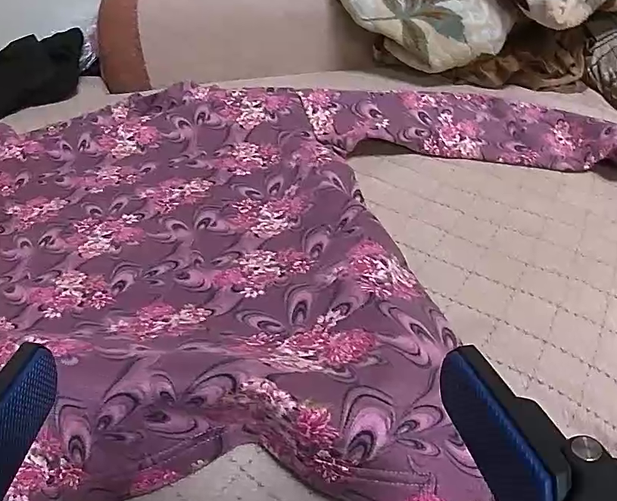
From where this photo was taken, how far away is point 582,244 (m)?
0.33 metres.
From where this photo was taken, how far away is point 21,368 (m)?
0.09 metres.
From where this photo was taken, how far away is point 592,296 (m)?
0.29 metres.
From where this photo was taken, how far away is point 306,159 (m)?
0.42 metres.
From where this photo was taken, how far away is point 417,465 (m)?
0.19 metres.
